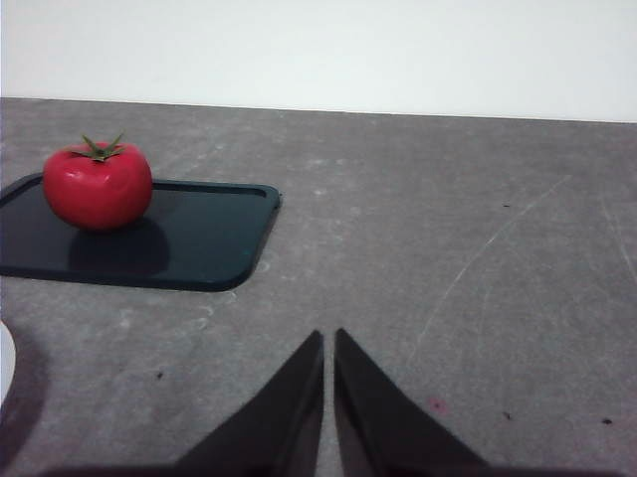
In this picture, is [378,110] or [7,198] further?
[378,110]

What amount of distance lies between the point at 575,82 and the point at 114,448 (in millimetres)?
708

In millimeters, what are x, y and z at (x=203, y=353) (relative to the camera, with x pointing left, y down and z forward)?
(76, 72, 279)

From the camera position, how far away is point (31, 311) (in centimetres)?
30.8

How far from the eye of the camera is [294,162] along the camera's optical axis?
1.736 feet

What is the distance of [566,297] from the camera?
0.330 m

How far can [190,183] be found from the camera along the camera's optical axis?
462mm

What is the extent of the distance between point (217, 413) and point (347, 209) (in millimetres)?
243

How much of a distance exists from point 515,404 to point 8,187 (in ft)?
1.589

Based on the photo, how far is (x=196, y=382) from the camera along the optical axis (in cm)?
26.0

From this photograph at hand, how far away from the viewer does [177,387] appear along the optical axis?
257mm

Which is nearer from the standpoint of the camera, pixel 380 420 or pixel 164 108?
pixel 380 420

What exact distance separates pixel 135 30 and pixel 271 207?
427mm

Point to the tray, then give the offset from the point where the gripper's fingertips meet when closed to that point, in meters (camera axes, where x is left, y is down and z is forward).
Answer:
(190, 239), offset (0.116, -0.027, 0.256)

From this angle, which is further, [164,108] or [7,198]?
[164,108]

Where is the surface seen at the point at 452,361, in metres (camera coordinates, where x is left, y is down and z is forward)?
(-0.077, 0.076, 0.277)

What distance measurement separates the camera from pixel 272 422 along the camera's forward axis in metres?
0.078

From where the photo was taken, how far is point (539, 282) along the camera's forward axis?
1.127 ft
